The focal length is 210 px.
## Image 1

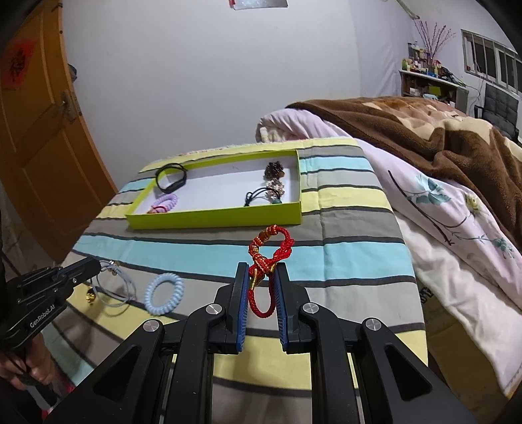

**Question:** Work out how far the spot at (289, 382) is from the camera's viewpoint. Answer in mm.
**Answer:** Along the camera's viewing axis, the spot at (289, 382) is 117 millimetres out.

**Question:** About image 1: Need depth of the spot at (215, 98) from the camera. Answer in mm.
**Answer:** From where the picture was taken, the spot at (215, 98) is about 1172 millimetres away.

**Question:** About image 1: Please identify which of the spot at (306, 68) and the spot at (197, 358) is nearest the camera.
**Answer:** When the spot at (306, 68) and the spot at (197, 358) are compared by distance to the camera, the closer is the spot at (197, 358).

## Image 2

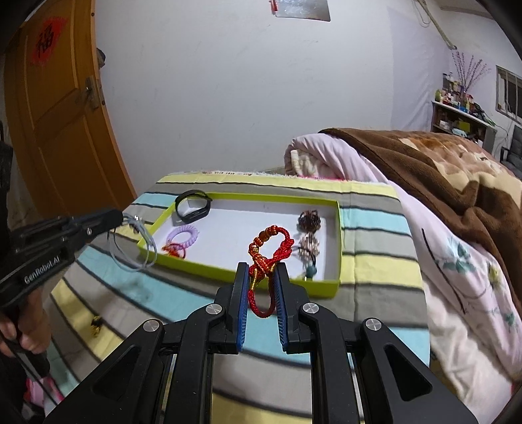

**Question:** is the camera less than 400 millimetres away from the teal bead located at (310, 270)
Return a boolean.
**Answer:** True

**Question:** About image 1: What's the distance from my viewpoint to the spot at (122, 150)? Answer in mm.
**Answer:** By my estimate, the spot at (122, 150) is 1123 millimetres from the camera.

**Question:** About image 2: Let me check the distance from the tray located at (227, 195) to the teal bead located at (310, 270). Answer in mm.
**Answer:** The Euclidean distance from the tray located at (227, 195) to the teal bead located at (310, 270) measures 196 millimetres.

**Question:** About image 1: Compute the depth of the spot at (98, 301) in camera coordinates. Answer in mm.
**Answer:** The estimated depth of the spot at (98, 301) from the camera is 198 millimetres.

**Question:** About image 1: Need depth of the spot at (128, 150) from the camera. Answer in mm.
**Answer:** The distance from the camera to the spot at (128, 150) is 1142 millimetres.

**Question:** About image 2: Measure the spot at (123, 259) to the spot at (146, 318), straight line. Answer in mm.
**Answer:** Measured in 3D, the distance from the spot at (123, 259) to the spot at (146, 318) is 134 millimetres.

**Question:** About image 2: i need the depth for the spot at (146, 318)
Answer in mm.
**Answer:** Seen from the camera, the spot at (146, 318) lies at a depth of 202 millimetres.

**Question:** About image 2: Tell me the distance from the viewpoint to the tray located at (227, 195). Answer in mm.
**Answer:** The scene depth at the tray located at (227, 195) is 354 millimetres.

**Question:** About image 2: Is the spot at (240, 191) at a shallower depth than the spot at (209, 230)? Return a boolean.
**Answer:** False

